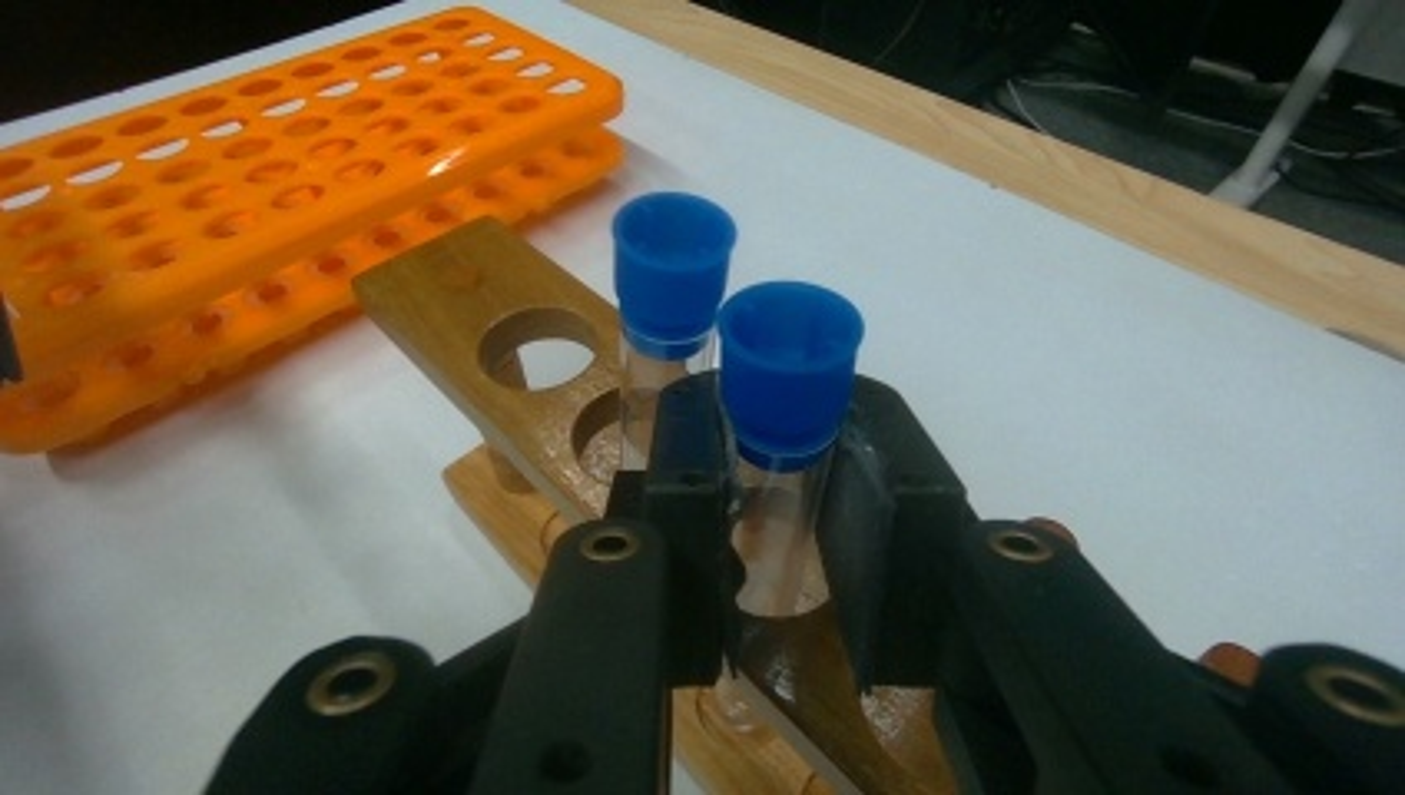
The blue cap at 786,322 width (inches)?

0.5

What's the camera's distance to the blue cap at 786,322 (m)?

0.075

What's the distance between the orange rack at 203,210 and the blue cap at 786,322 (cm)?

24.1

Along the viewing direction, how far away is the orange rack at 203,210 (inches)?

9.2

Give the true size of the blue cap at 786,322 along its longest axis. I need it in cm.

2.0

